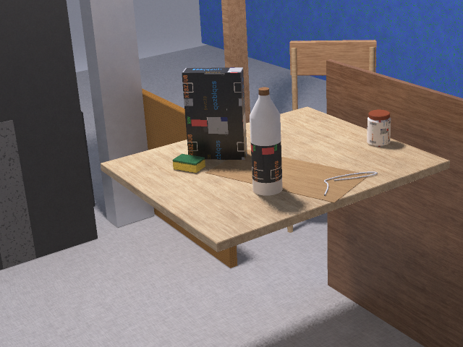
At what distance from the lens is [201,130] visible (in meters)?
2.589

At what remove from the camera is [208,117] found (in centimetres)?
256.7

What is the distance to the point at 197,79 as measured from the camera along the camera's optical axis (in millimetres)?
2523

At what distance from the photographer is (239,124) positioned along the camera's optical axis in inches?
100.80

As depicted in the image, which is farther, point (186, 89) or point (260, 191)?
point (186, 89)

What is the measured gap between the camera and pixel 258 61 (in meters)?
6.847

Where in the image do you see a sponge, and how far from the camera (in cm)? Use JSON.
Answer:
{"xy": [189, 163], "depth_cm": 252.8}

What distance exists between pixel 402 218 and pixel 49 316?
150.3 cm

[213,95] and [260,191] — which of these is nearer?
[260,191]

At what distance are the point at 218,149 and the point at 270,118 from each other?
0.388 meters

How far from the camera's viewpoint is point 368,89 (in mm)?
2909

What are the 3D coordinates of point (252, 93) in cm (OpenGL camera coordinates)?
(15.4, 59.8, -601.7)

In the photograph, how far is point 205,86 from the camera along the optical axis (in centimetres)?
252.7

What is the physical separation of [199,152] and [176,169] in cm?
10.5

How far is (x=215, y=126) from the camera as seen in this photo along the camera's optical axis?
2576 millimetres

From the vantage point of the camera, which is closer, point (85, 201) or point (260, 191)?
point (260, 191)

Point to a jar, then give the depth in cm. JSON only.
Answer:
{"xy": [378, 128], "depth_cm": 262.4}

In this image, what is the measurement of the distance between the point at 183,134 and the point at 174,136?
0.311ft

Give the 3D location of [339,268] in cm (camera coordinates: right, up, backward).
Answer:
(45.1, -39.7, -335.4)
